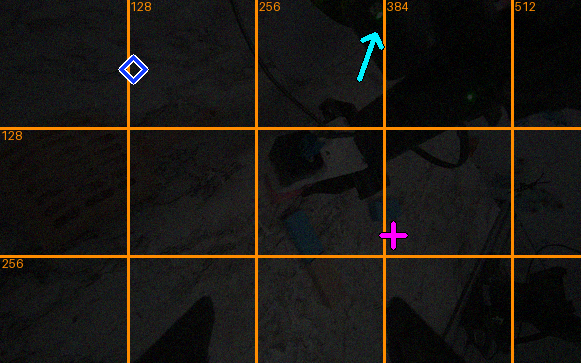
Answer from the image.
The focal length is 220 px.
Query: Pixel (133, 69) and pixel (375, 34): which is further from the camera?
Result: pixel (133, 69)
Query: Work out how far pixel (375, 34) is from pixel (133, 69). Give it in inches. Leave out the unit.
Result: 10.4
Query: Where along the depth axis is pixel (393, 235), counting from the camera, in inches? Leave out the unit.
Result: 14.0
